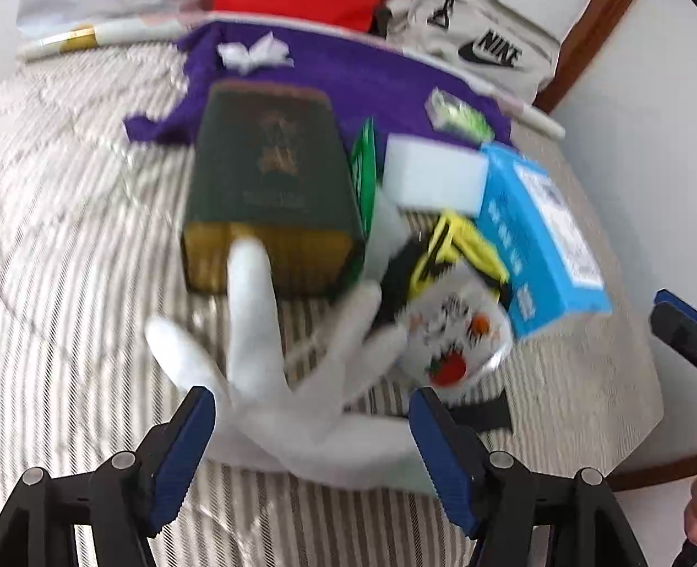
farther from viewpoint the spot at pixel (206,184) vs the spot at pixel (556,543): The spot at pixel (206,184)
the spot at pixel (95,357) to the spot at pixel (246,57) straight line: 28 cm
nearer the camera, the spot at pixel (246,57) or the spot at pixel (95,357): The spot at pixel (95,357)
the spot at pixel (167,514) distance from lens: 6 cm
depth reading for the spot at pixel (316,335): 17 cm
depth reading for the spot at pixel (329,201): 14 cm
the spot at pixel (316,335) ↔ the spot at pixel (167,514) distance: 12 cm
